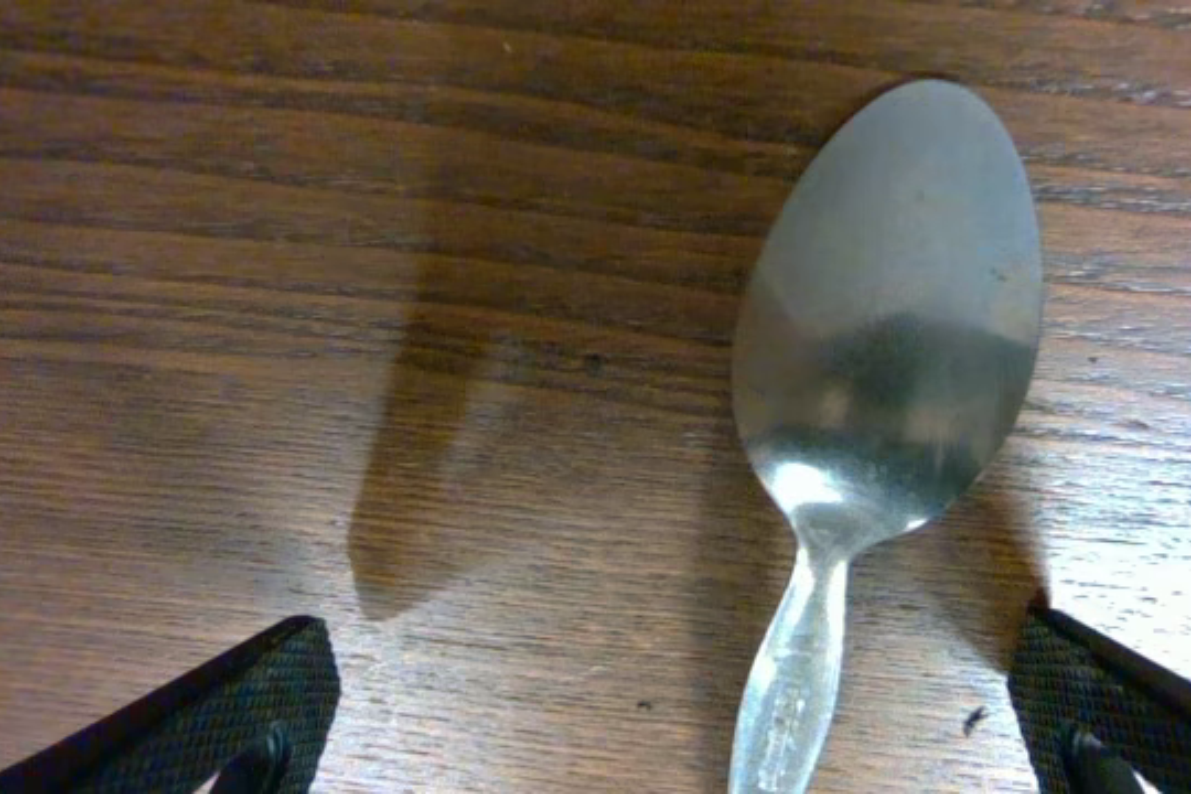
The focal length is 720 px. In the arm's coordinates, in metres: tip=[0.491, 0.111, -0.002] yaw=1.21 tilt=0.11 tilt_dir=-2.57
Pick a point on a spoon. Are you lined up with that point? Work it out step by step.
Spoon: at (889, 312)
Going straight down, the gripper lands at: (676, 622)
Gap right in the picture ≈ 0.021 m
Gap up in the picture ≈ 0.049 m
Picture right, in the arm's axes = (cos(yaw), sin(yaw)) = (cos(1.21), sin(1.21)) = (0.353, 0.936)
Picture up, in the arm's axes = (-sin(yaw), cos(yaw)) = (-0.936, 0.353)
Move = gap right × picture right + gap up × picture up = 0.021 × (0.353, 0.936) + 0.049 × (-0.936, 0.353) = (-0.038, 0.037) m
Goal = tip + move = (0.491, 0.111) + (-0.038, 0.037) = (0.453, 0.148) m
Length of the move = √((-0.038)² + 0.037²) = 0.053 m
Lined up (within 0.02 m)? 0.053 ≥ 0.02, so no
